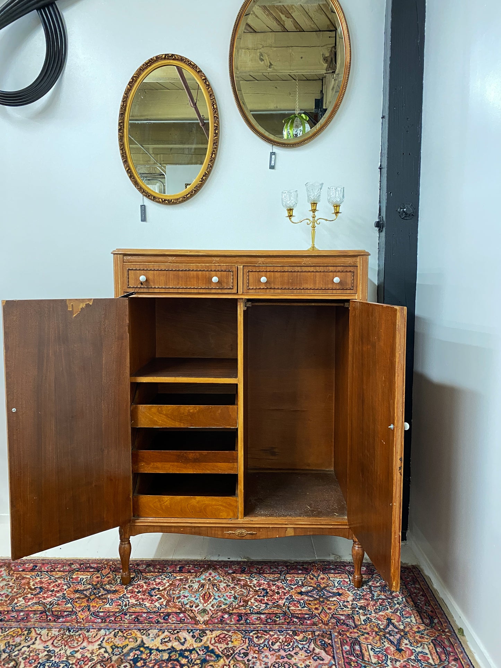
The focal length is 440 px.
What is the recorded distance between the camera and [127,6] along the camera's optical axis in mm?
2072

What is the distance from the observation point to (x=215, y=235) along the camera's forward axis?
2.17 meters

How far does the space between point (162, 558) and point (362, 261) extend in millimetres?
1524

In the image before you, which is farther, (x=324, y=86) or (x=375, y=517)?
(x=324, y=86)

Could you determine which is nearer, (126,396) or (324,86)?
(126,396)

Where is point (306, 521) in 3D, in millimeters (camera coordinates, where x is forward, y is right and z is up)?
(1759, 223, -748)

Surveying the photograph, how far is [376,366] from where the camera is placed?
1454 millimetres

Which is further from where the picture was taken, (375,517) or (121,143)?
(121,143)

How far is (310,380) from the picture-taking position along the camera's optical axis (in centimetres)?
225

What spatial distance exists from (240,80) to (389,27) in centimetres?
70

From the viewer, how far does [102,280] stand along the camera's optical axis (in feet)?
7.23

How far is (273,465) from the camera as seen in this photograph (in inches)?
89.7

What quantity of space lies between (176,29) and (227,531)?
7.42ft

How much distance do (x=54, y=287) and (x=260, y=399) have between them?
118cm

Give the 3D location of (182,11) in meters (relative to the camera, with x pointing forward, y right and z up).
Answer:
(2.06, -0.32, 1.51)

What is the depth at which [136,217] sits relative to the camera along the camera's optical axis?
217 cm

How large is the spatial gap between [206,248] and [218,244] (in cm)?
6

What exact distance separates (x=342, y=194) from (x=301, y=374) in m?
0.89

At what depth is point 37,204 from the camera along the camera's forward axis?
85.6 inches

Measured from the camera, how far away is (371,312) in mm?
1493

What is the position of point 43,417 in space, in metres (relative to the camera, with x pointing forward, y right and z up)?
(1.53, -0.72, -0.29)
